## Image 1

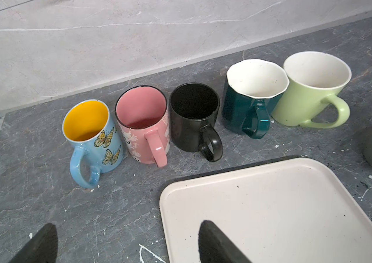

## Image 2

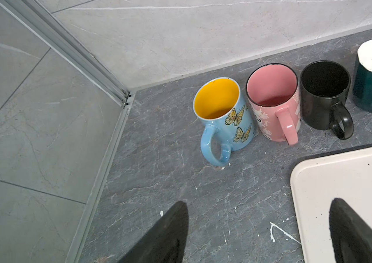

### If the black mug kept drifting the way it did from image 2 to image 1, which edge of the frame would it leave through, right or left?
Left

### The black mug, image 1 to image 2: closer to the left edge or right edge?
Right edge

